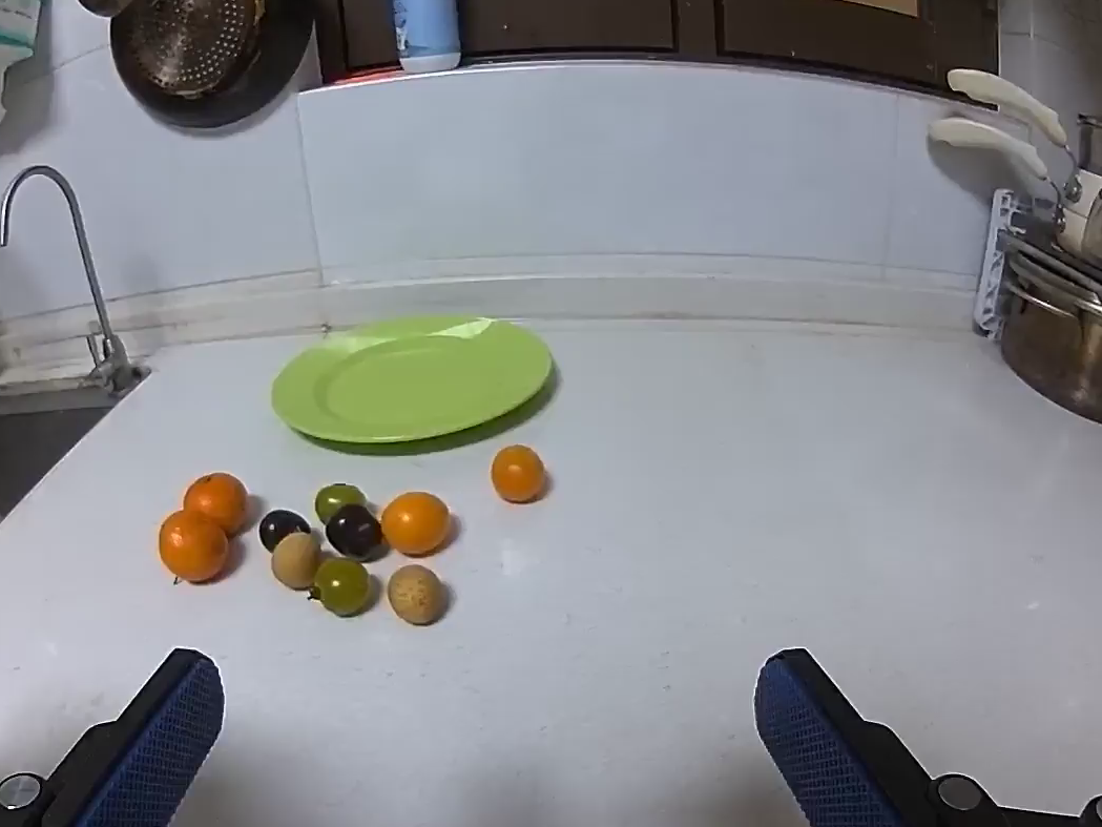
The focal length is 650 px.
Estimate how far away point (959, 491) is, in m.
0.35
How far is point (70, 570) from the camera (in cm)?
34.6
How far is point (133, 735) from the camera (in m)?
0.08
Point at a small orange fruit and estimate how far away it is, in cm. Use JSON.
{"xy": [413, 522], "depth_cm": 33.2}
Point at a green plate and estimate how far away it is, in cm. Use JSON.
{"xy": [418, 375], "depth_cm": 52.3}
